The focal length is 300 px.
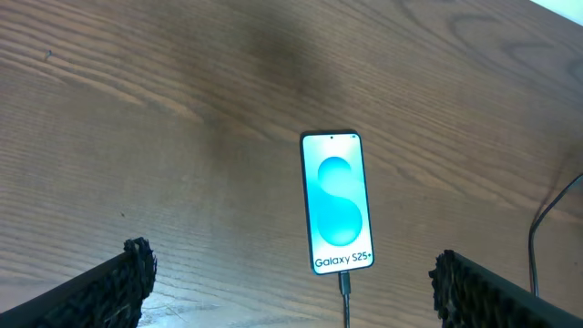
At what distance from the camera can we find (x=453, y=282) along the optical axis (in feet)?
0.281

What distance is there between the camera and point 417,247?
367 millimetres

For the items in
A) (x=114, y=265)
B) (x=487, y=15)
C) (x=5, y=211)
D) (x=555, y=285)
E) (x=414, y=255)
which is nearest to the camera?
(x=114, y=265)

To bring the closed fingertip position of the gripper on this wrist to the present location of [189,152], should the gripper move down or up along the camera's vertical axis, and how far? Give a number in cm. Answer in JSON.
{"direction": "up", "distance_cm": 4.6}

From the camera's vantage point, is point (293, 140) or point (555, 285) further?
point (555, 285)

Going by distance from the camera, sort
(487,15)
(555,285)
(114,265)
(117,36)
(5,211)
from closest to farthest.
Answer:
(114,265), (5,211), (117,36), (555,285), (487,15)

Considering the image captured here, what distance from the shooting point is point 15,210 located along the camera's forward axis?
0.266 m

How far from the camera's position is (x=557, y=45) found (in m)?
0.485

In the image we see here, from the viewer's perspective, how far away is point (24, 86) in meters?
0.280

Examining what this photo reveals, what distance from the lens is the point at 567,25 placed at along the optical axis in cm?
49.6

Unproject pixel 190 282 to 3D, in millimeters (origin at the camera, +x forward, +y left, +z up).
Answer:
(295, 103, -119)

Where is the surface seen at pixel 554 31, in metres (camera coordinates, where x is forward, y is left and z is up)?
(0.487, -0.432, 0.220)

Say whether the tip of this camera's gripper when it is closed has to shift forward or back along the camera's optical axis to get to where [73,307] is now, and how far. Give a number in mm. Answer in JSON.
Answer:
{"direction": "back", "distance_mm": 30}

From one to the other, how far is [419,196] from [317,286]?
17.2cm

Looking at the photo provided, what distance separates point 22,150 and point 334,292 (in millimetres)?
342

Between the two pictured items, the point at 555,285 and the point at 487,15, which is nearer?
the point at 555,285

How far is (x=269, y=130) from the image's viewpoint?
337 mm

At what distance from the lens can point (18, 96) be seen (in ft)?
0.911

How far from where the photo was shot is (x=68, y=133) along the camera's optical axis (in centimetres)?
28.4

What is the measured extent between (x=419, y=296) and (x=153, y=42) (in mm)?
424

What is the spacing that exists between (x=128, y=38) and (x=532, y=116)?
561 millimetres

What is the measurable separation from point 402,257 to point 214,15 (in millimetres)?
363

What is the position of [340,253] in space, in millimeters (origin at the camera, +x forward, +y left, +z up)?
(330, -52, -100)

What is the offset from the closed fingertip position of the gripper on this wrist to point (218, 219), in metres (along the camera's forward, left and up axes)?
(0.215, 0.078, -0.024)

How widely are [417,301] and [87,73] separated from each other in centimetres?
44.6

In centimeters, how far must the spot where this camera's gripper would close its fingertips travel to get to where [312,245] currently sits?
23.8

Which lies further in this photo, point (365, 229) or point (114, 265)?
point (365, 229)
